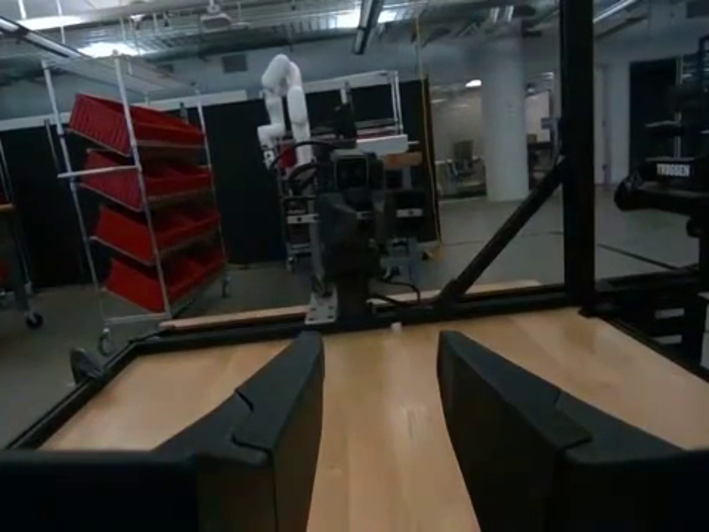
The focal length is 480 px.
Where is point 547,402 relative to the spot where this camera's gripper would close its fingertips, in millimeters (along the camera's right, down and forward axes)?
(21, 0, -38)

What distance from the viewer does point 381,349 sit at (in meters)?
0.693

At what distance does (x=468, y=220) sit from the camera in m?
5.349

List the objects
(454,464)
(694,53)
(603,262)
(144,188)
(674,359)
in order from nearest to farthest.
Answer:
(454,464) → (674,359) → (144,188) → (603,262) → (694,53)

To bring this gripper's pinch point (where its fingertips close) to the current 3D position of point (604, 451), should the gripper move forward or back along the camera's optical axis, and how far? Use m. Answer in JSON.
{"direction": "back", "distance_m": 0.052}

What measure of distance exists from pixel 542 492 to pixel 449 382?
0.115ft

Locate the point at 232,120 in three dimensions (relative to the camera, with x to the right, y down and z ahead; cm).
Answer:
(-108.0, -128.5, 419.6)

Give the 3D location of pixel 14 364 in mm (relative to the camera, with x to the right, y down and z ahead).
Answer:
(-2053, 591, 2795)

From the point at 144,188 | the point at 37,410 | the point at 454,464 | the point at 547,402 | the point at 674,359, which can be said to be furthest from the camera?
the point at 144,188

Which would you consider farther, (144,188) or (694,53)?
(694,53)

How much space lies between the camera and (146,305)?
282.4cm

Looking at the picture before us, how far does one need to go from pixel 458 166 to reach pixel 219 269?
3475 millimetres

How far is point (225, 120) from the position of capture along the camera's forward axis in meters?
4.192

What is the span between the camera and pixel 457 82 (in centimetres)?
566.5

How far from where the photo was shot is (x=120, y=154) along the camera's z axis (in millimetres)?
2603

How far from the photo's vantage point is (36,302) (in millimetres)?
4239

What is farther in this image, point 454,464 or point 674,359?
point 674,359

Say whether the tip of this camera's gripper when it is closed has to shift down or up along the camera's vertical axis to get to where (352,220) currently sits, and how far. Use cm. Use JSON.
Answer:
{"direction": "up", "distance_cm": 7.3}

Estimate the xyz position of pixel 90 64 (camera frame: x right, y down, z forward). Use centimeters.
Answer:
(-190.9, -145.9, 339.1)

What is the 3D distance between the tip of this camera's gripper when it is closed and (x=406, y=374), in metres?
0.509

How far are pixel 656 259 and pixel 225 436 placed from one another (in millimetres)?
4067

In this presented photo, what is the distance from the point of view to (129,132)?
8.496 ft

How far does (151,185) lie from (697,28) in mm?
5979

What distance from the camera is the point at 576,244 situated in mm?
759

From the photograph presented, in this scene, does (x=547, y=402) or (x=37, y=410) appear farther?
(x=37, y=410)

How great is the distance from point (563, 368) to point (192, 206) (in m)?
3.275

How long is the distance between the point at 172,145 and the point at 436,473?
9.975 ft
